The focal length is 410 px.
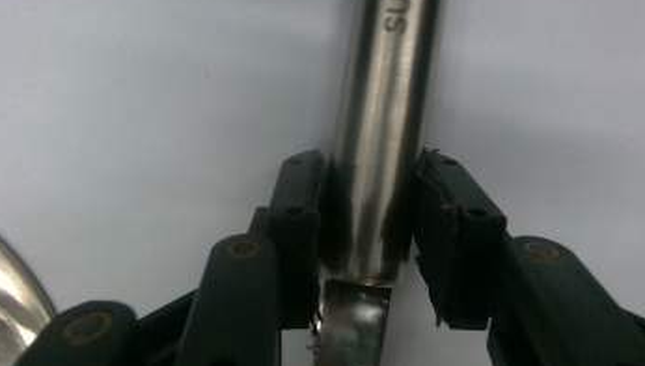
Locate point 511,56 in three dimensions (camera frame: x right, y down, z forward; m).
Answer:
(0.053, -0.035, 0.112)

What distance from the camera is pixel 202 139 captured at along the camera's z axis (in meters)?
0.11

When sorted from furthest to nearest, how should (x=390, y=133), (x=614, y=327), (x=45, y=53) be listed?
(x=45, y=53)
(x=390, y=133)
(x=614, y=327)

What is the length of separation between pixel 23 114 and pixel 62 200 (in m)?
0.03

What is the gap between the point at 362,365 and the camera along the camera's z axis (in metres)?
0.09

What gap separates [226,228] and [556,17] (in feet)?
0.36

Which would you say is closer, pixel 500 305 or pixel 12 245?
pixel 500 305

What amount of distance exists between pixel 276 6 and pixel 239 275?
0.08 metres

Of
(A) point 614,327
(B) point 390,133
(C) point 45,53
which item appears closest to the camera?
(A) point 614,327

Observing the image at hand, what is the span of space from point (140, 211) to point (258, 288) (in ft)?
0.22

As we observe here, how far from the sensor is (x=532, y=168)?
0.11 metres

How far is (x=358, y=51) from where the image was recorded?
89 mm

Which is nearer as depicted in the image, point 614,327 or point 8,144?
point 614,327

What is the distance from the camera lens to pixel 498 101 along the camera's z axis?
11.3 centimetres

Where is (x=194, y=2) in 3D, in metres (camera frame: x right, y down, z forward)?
(-0.035, -0.049, 0.109)

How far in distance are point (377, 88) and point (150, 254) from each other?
78mm

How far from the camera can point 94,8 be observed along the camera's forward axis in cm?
10.9

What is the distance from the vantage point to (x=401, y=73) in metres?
0.09

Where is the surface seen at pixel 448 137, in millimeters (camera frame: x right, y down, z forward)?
(35, -13, 113)

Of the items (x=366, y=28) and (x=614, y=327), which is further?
(x=366, y=28)

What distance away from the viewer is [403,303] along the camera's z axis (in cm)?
11.7

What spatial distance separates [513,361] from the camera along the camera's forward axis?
67mm
